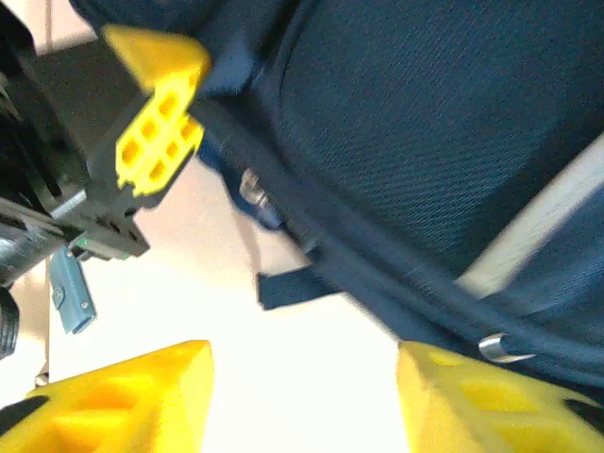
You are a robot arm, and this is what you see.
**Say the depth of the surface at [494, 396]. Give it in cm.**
7.2 centimetres

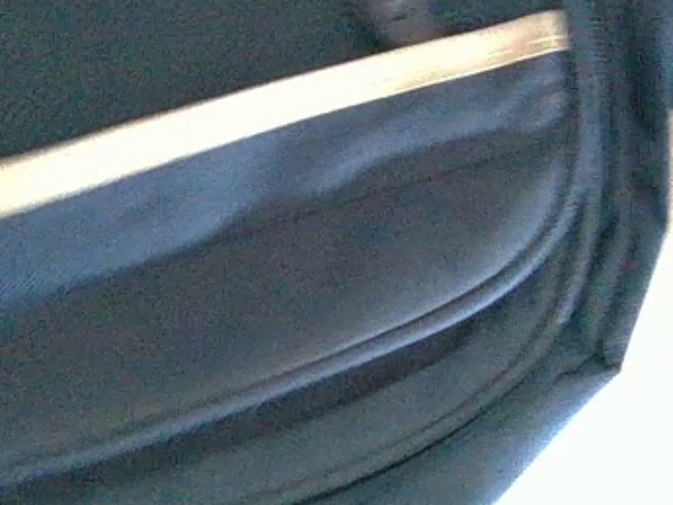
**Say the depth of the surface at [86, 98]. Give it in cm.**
15.7 centimetres

